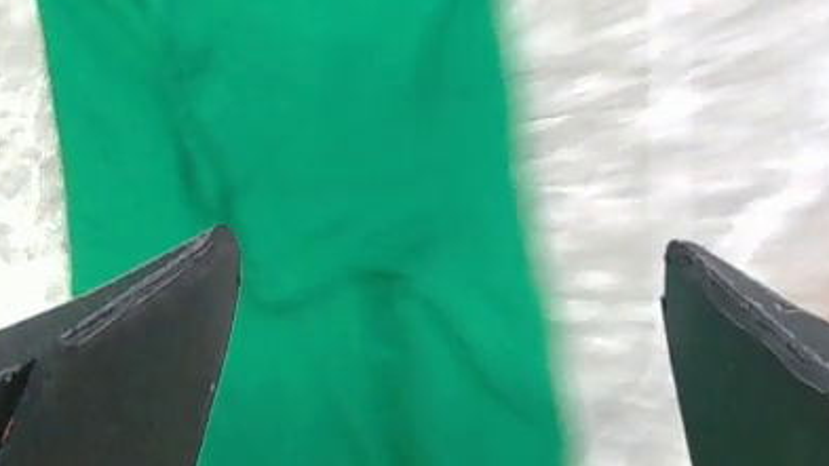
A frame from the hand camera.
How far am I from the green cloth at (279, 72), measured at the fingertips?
27.6 centimeters away.
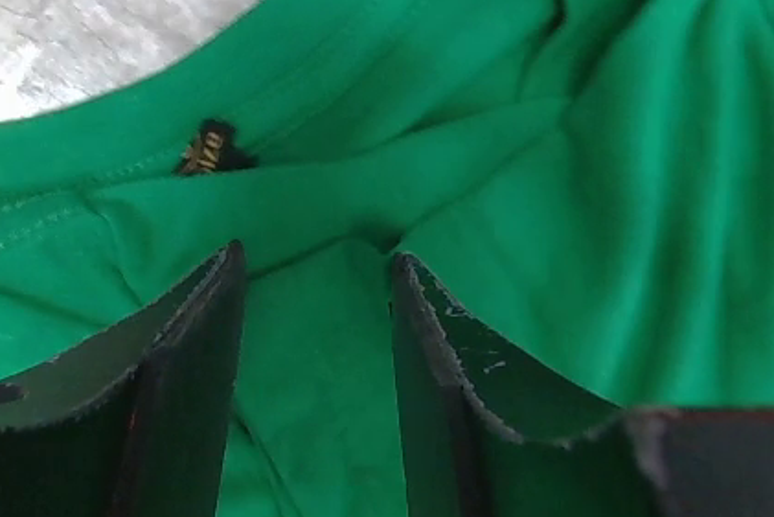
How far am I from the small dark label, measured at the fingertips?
3.3 centimeters away.
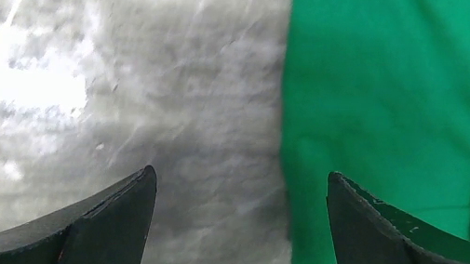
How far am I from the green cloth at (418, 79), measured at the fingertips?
9.1 centimeters away.
